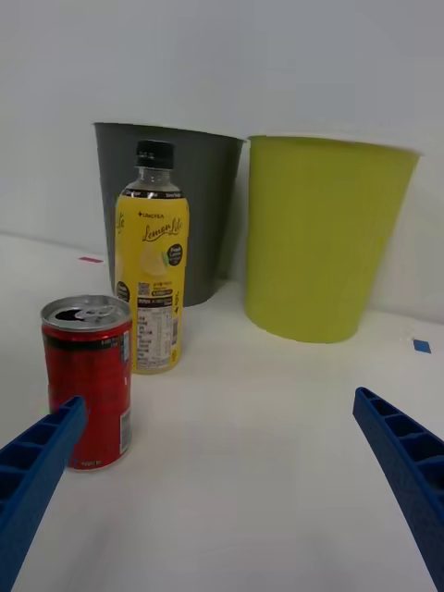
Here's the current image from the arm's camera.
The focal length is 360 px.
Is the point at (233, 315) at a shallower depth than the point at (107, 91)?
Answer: Yes
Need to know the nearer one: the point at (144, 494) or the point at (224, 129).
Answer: point at (144, 494)
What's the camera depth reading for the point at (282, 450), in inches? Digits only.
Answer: 10.7
